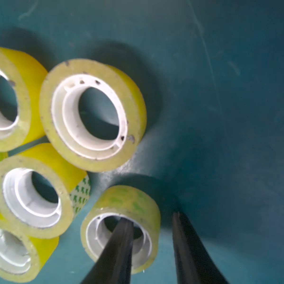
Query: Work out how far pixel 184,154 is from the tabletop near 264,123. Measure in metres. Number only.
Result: 0.041
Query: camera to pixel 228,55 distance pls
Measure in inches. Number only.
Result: 2.7
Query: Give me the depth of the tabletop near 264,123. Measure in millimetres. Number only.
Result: 75
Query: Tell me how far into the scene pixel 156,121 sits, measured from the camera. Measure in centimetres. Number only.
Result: 8.4
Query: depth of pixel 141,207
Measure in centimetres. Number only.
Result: 8.5
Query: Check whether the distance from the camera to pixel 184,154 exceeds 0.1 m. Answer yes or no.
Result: no
